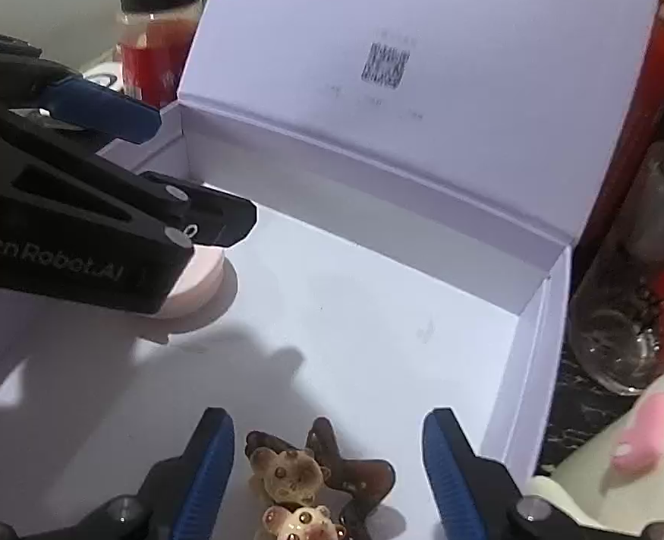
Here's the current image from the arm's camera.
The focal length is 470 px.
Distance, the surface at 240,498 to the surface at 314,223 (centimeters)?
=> 15.3cm
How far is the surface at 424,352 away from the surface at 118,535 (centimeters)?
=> 17.3cm
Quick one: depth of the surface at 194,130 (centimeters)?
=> 25.3cm
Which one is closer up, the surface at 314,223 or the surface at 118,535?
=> the surface at 118,535
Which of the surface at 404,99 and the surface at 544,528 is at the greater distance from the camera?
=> the surface at 404,99
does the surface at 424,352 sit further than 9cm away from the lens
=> yes
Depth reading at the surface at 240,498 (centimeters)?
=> 16.1cm
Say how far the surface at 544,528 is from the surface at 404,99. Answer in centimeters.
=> 18.7cm
